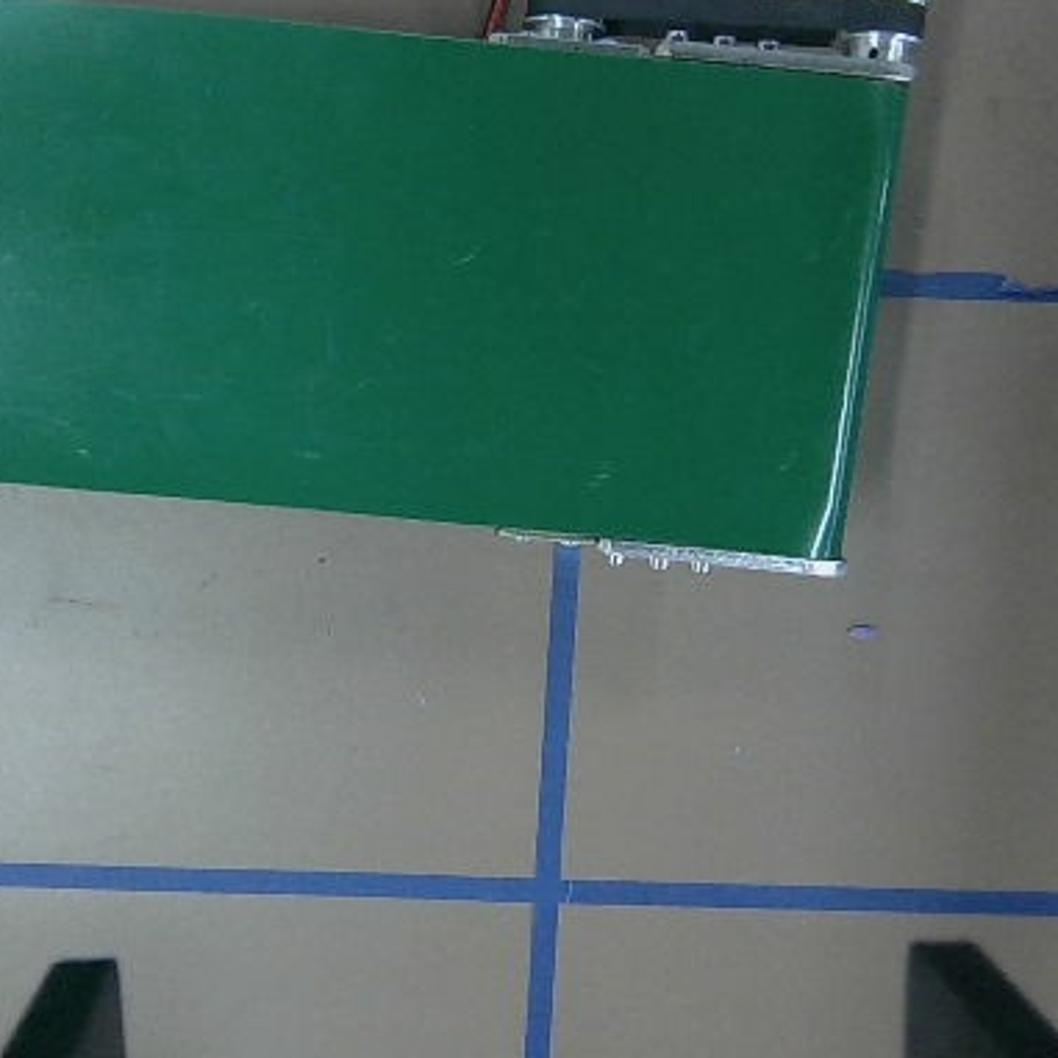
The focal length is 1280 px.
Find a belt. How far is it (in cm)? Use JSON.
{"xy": [181, 254], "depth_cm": 40.2}
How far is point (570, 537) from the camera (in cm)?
41.5
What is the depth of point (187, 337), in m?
0.405
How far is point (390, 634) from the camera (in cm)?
48.7
